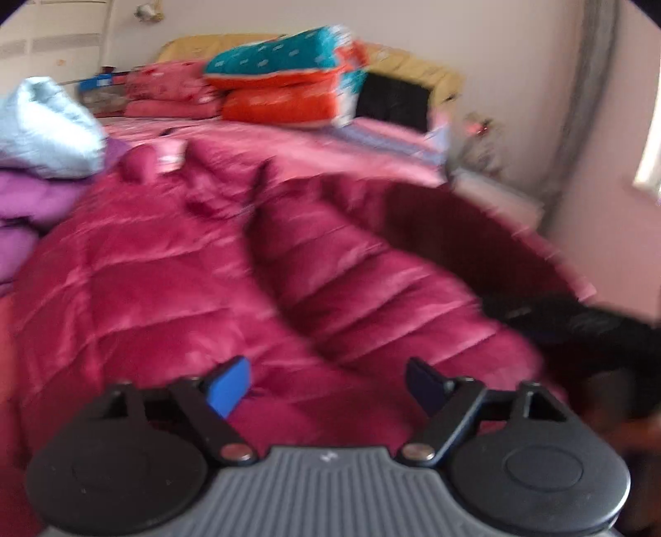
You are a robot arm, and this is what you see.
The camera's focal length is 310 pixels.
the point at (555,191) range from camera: 127.8 centimeters
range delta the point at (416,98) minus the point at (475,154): -36.7 centimeters
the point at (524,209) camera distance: 124.0 centimeters
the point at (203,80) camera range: 105.8 centimeters
